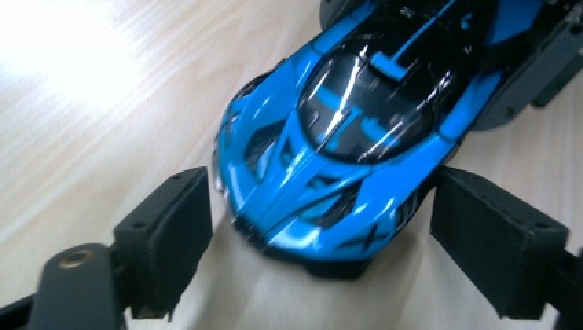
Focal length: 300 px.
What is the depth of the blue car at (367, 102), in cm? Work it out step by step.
Physical size: about 5.5 cm
Opposite edges: (294, 54), (448, 157)
Apparent size = sqrt((448 - 294)^2 + (157 - 54)^2) = 185 px
Distance = focal length * physical size / apparent size = 300 * 5.5 / 185 = 8.9 cm
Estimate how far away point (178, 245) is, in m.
0.07
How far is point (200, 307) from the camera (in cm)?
10.1
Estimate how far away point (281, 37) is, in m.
0.17
